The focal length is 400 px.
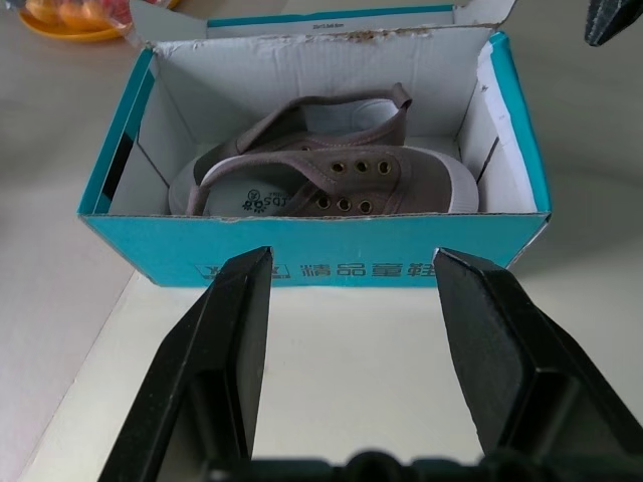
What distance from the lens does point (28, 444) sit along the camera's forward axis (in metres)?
0.226

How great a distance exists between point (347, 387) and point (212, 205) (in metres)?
0.132

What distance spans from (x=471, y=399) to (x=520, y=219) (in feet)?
0.370

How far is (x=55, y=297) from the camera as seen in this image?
0.271 meters

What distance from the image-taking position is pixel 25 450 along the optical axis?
225mm

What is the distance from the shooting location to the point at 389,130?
0.241 metres

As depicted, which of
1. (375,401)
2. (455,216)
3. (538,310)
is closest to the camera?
(538,310)

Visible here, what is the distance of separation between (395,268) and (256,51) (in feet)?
0.519

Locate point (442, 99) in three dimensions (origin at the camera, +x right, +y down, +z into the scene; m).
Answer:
(0.085, -0.098, 0.270)

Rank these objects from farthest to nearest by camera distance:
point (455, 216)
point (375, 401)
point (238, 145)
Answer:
point (238, 145) > point (375, 401) > point (455, 216)

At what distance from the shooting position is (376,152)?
21.8cm

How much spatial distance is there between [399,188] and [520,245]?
0.229ft

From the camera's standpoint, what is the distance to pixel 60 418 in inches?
9.11

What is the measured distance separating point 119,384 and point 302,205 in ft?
0.512

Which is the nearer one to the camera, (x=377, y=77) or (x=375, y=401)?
(x=375, y=401)

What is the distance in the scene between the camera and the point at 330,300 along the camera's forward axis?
24.3 cm

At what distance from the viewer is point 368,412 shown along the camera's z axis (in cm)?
21.0

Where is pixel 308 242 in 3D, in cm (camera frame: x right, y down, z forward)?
(-0.5, 0.0, 19.6)

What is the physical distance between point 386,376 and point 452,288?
14.1 centimetres

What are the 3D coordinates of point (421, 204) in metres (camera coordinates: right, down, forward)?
(0.057, -0.021, 0.220)

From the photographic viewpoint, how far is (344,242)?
0.194 meters

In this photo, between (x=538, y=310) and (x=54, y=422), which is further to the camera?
(x=54, y=422)
